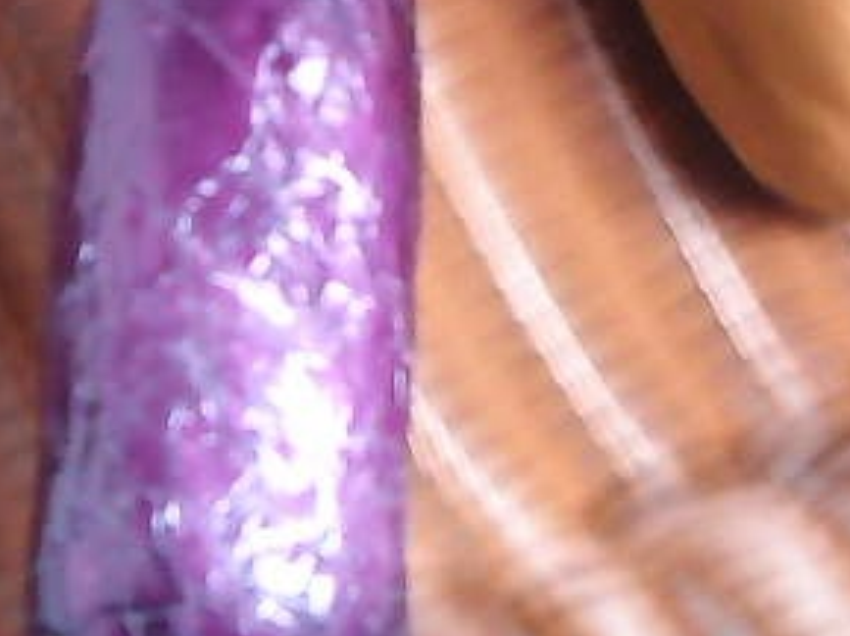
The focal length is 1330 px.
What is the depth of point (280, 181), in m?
0.090
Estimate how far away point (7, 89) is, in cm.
17.2
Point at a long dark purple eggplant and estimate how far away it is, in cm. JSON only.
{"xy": [251, 484], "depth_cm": 8.8}
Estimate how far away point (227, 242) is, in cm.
8.9
